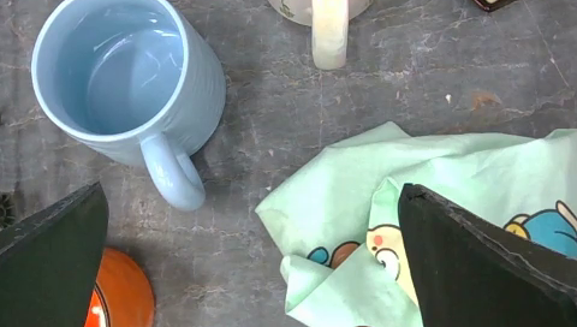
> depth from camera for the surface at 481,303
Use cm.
10.0 cm
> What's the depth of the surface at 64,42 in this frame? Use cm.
29.6 cm
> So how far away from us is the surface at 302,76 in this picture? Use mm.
356 mm
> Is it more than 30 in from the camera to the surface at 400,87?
No
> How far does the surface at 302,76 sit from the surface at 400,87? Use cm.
6.7 cm
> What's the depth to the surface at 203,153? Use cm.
35.3 cm
